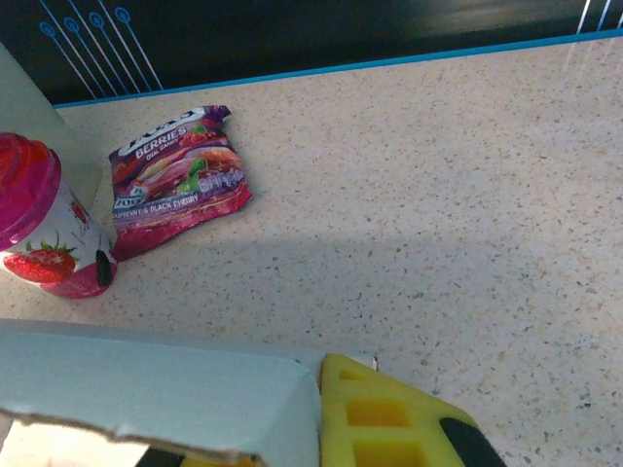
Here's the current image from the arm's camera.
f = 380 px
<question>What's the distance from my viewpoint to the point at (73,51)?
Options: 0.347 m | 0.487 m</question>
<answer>0.487 m</answer>
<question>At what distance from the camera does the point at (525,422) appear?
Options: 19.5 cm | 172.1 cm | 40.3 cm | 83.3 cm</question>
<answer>19.5 cm</answer>
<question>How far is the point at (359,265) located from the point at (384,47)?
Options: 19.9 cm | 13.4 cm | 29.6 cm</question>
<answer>29.6 cm</answer>
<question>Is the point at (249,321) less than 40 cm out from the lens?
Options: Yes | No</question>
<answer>Yes</answer>
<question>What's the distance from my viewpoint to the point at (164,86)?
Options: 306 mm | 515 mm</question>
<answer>515 mm</answer>
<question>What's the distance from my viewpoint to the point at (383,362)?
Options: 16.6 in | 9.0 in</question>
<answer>9.0 in</answer>
